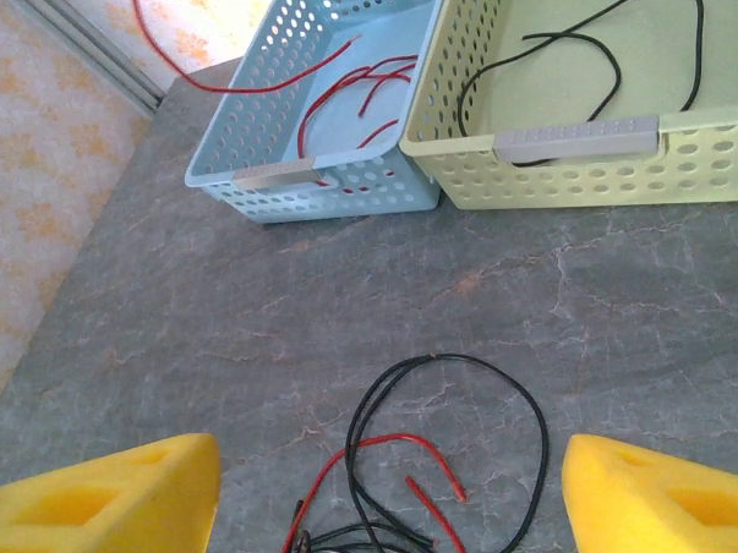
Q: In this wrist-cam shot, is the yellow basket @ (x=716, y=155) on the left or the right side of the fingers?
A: right
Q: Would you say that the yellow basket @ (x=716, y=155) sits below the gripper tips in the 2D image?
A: no
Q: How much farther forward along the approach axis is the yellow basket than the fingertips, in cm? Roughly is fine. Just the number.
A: 17
